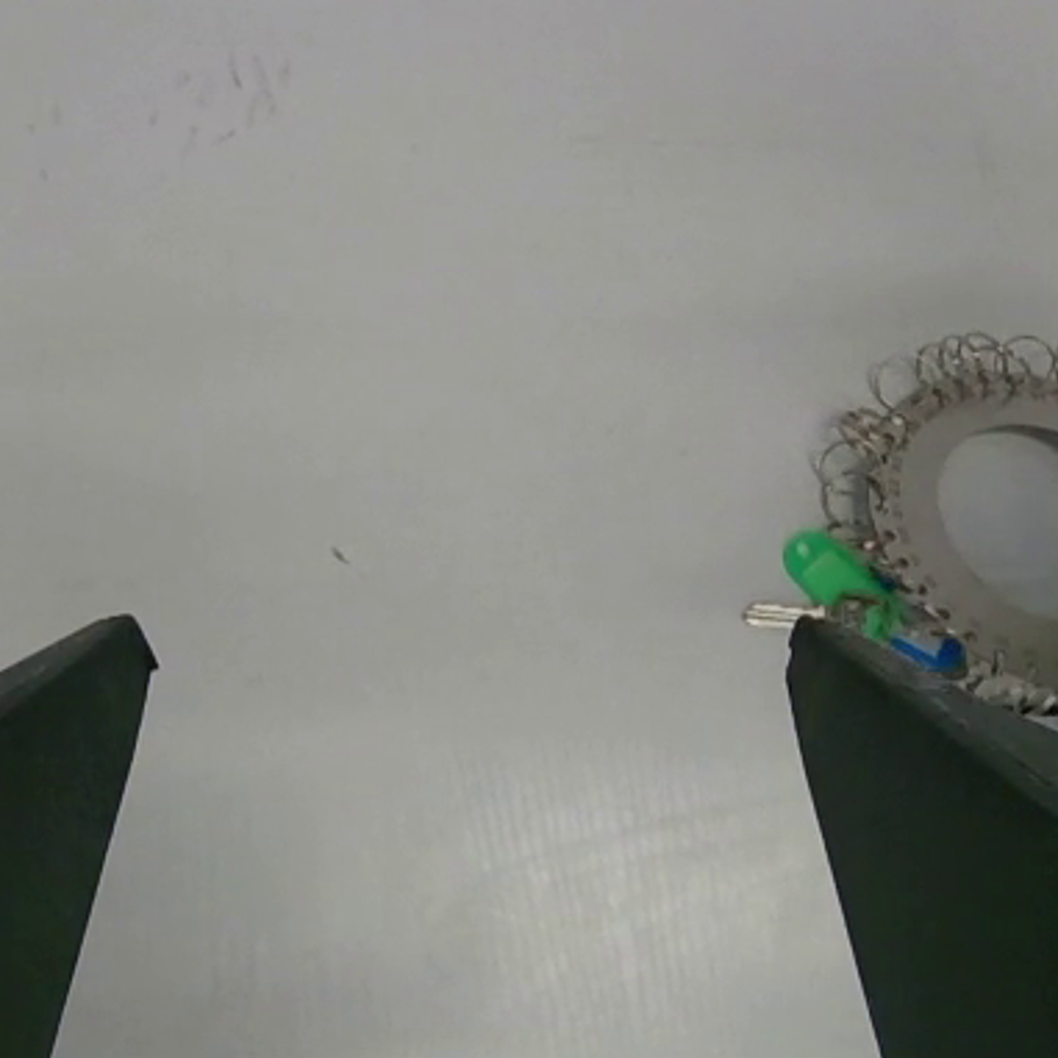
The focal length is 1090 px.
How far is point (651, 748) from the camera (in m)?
0.369
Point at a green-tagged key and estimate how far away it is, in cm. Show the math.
Location: (823, 565)
Edge pixels: (786, 544), (899, 619)
Apparent size = √((899 − 786)² + (619 − 544)²) = 136 px
Actual size ≈ 4.9 cm
Depth = focal length × actual size ÷ apparent size = 1090 × 4.9 ÷ 136 = 39.3 cm
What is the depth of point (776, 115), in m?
0.467
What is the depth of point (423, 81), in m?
0.444
